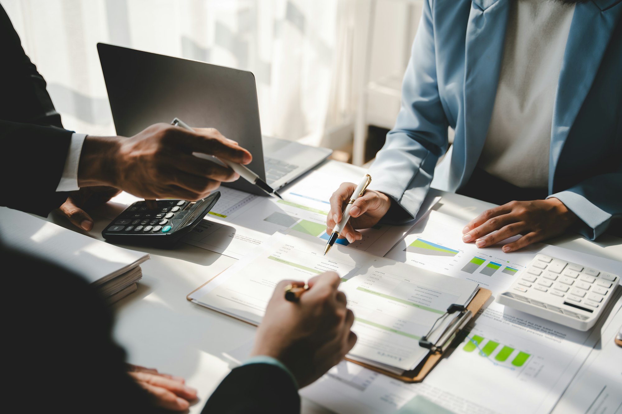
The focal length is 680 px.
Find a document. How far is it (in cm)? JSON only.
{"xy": [364, 285], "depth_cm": 73.2}
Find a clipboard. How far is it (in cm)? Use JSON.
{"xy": [424, 363], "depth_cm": 63.9}
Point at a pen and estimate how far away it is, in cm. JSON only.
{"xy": [237, 166], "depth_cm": 73.9}
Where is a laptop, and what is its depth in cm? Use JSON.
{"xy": [199, 108], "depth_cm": 90.1}
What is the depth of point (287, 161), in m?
1.054
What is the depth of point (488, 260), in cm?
79.7
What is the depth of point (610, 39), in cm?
89.3
